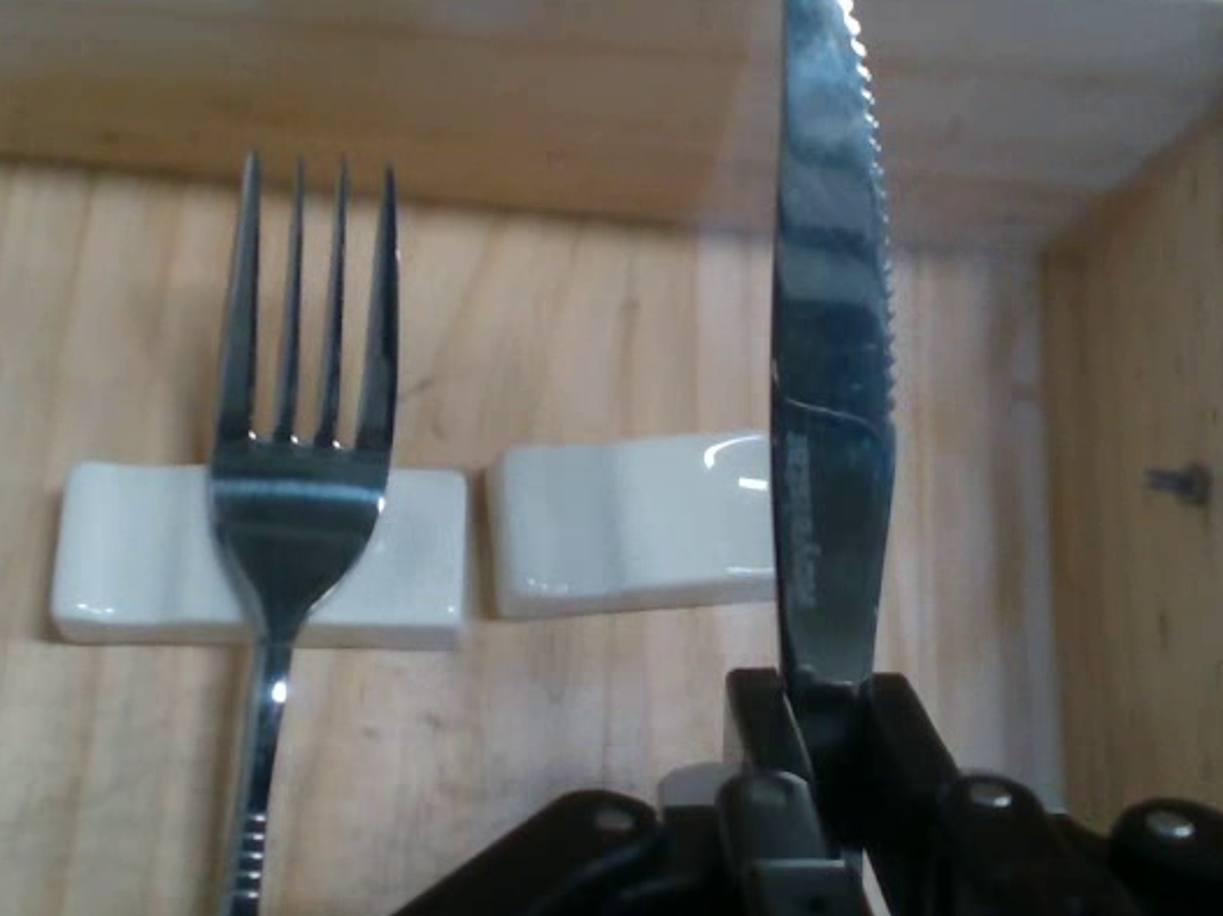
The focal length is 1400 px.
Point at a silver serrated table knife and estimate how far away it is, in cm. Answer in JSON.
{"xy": [833, 431], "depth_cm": 17.3}
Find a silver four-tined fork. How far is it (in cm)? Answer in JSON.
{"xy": [298, 489], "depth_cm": 26.2}
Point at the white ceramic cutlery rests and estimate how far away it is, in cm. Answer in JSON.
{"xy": [624, 526], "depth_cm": 27.2}
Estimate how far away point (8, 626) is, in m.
0.268
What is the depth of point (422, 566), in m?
0.267
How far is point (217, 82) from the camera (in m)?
0.268
